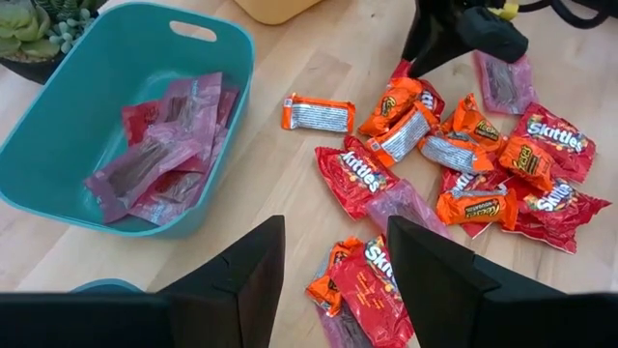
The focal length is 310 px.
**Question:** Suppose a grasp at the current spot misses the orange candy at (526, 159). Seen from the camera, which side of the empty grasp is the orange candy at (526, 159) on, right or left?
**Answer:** Right.

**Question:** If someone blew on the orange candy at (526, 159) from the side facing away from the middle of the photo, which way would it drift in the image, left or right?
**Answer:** Left.

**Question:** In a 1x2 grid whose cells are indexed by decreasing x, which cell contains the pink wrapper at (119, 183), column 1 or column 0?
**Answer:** Column 1.

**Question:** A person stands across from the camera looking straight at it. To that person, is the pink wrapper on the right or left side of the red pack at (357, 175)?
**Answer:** Right.

